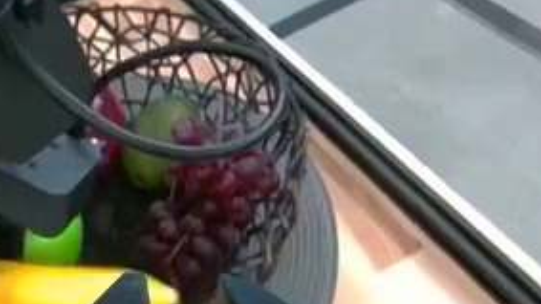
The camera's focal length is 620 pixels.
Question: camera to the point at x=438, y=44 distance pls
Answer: 188.2cm

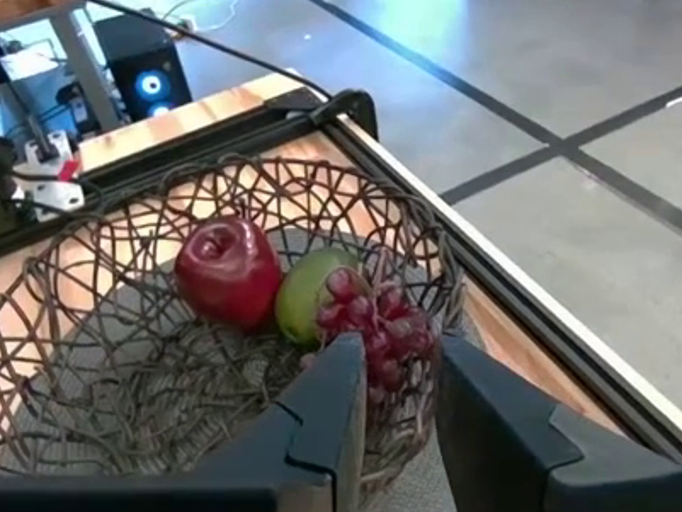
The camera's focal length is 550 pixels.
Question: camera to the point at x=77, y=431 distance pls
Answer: 39.9cm

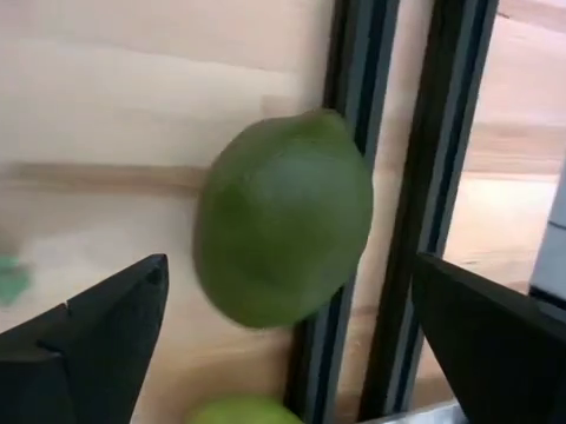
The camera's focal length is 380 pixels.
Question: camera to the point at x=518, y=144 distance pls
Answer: 22.5cm

